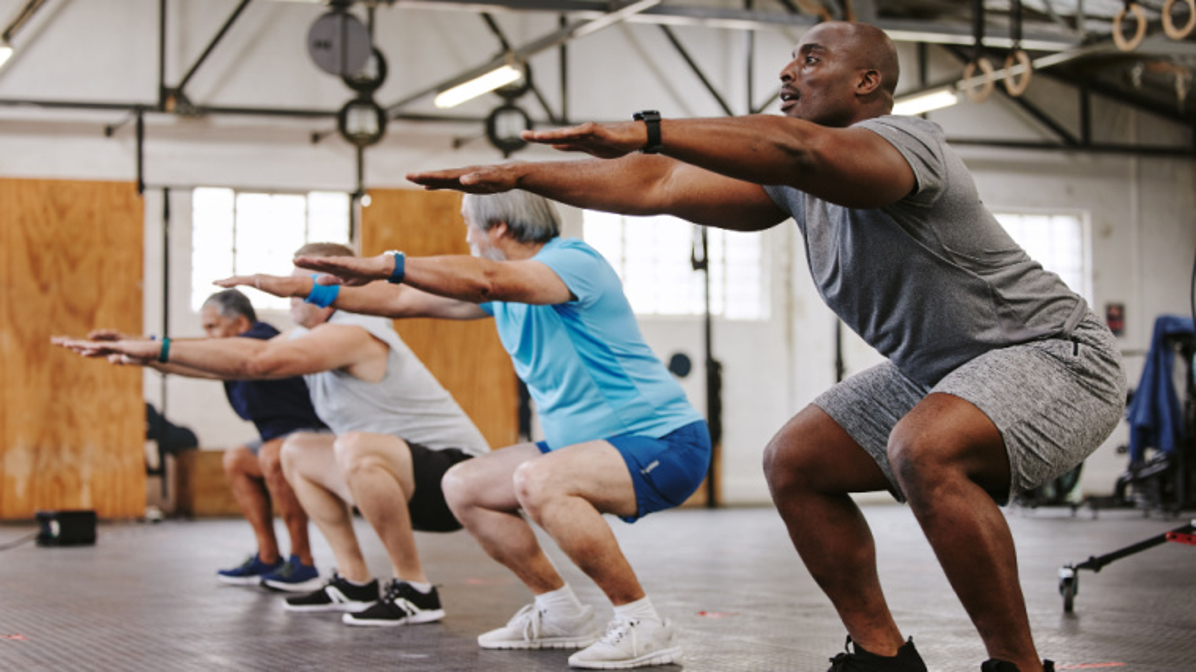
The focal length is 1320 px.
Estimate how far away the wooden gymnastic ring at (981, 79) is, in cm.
933.6
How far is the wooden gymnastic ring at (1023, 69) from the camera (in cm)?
894.5
